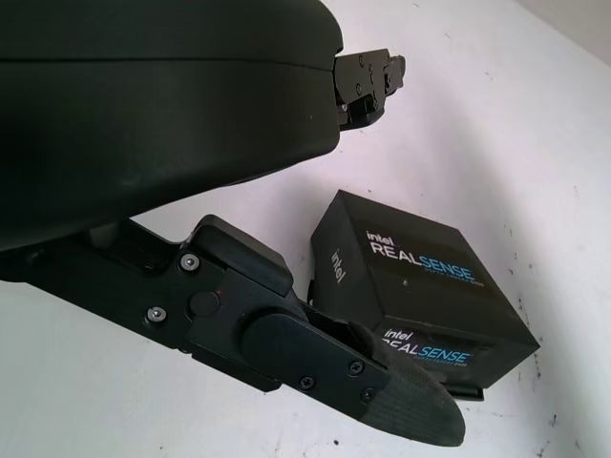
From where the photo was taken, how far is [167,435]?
0.538 ft

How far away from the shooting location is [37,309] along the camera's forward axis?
164mm

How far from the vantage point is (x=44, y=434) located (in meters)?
0.147

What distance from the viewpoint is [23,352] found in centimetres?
15.5

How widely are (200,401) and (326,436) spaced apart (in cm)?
6.8

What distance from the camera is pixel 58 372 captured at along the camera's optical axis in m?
0.157

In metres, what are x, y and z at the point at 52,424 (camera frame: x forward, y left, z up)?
(0.150, 0.102, -0.080)

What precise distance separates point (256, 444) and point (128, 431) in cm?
5.8

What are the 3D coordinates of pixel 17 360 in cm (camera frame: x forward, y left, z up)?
(15.3, 11.9, -5.6)

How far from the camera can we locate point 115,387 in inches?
6.43

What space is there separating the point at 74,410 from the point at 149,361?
3.3 centimetres

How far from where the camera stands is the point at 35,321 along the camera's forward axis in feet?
0.531

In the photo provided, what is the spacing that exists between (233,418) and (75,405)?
0.068m

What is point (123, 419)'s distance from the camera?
0.525ft

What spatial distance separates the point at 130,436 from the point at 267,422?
0.062m

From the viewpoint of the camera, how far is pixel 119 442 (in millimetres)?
157

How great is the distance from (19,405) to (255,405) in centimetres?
9.8

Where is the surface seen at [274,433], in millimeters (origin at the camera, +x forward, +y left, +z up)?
(183, 15, -103)
